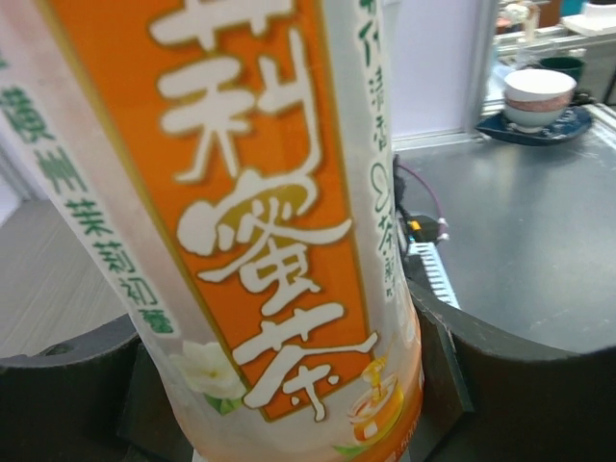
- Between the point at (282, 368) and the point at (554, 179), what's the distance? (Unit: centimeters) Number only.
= 73.3
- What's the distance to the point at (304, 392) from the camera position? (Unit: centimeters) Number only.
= 7.4
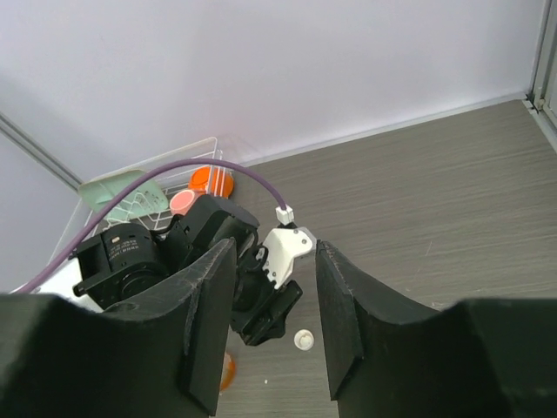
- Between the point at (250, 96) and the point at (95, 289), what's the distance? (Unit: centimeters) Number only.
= 58.1
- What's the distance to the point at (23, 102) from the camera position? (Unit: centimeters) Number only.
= 81.3
